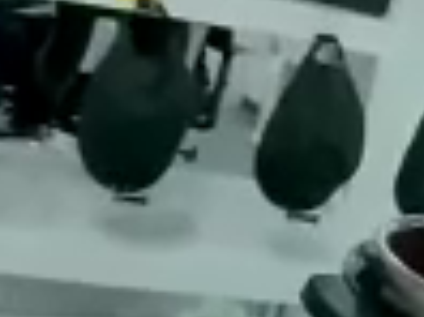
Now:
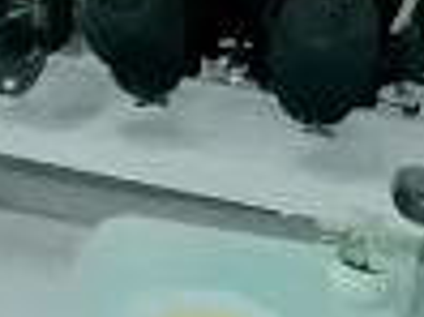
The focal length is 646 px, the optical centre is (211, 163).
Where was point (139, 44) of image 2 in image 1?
out of view
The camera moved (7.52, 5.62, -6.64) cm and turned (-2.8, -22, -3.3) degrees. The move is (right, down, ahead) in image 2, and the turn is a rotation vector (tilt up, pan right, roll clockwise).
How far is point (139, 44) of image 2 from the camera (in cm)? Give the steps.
Match in image 1: out of view, so can't triangulate
Estimated depth: about 88.0 cm
